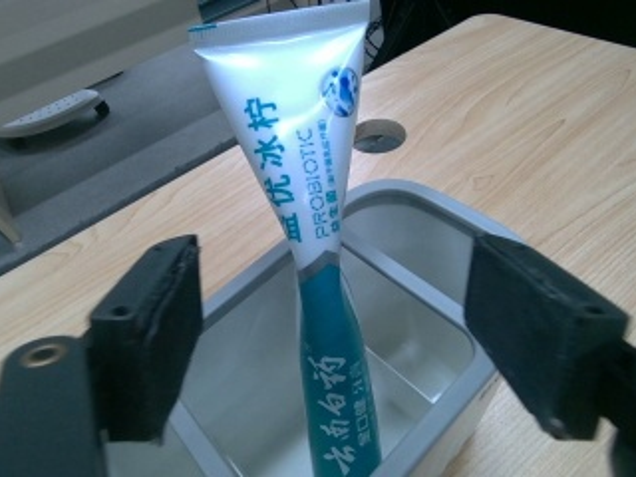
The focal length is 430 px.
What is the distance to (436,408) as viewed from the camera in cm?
11.1

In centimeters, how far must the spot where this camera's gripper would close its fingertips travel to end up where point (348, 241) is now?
4.3

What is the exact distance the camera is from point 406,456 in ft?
0.34

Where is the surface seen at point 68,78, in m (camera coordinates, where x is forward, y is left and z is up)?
(1.088, 0.661, 0.424)

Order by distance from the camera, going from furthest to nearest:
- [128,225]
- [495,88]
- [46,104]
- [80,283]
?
[46,104]
[495,88]
[128,225]
[80,283]

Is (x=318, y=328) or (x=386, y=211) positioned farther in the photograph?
(x=386, y=211)

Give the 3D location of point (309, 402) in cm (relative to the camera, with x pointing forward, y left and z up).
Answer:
(14.0, 0.3, -5.3)

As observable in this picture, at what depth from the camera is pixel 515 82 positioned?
1.337 feet

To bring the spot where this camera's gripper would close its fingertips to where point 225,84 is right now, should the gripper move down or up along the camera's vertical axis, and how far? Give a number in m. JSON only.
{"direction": "up", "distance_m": 0.046}

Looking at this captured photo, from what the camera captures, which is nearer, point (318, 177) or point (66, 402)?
point (66, 402)

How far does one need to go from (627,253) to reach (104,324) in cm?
30.2

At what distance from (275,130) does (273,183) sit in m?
0.01

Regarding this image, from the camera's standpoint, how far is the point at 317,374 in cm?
13.3

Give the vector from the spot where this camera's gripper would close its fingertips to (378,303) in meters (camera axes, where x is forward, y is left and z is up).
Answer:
(0.044, -0.019, -0.017)

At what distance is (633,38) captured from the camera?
0.97 m

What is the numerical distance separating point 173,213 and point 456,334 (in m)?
0.27

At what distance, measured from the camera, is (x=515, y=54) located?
44.1cm

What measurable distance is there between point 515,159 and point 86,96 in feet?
5.30

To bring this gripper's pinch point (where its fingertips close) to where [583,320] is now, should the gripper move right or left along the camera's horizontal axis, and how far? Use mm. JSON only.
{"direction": "right", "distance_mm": 36}

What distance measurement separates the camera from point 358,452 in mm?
141

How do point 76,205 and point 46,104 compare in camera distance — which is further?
point 76,205

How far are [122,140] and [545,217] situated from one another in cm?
152.4

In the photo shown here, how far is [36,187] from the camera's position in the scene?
137.2 centimetres

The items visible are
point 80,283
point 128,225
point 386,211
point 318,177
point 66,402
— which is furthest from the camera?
point 128,225

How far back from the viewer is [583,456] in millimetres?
202

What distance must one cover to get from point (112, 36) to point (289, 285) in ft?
4.01

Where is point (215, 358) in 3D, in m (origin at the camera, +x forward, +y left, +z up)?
(0.154, 0.037, -0.044)
